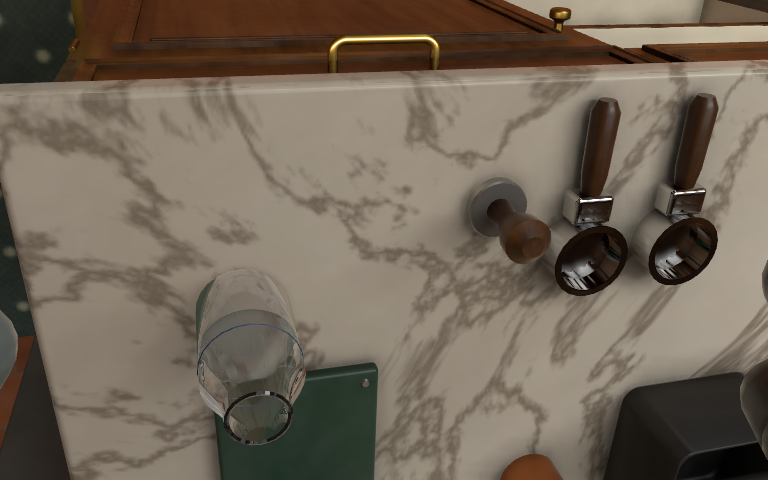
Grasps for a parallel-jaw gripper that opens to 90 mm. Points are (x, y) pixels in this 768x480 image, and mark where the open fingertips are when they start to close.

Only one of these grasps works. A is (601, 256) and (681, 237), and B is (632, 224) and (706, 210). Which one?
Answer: B

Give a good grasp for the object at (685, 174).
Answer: [[650, 190], [703, 184]]

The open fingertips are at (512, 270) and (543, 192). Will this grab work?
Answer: Yes

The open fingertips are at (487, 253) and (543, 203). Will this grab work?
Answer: Yes

